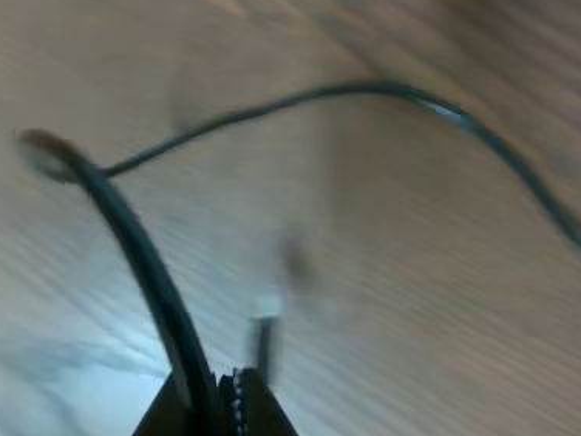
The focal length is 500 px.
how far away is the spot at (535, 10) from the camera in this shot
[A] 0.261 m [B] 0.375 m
A
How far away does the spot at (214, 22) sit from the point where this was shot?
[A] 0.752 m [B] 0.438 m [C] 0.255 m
C
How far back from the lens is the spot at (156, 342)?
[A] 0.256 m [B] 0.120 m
A
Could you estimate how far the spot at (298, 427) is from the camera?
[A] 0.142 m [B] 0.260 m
B
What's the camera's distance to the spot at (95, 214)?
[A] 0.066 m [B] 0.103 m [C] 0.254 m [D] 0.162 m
C
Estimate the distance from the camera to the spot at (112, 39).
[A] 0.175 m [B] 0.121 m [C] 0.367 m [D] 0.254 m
D
